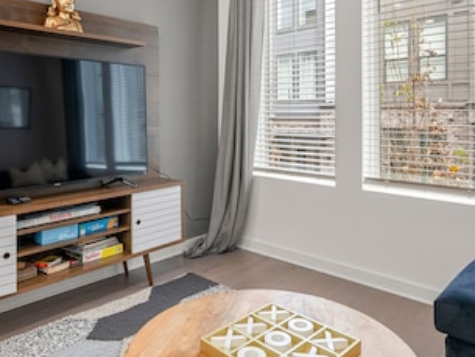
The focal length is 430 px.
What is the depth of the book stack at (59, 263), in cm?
237.3
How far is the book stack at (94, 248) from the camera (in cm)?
253.7
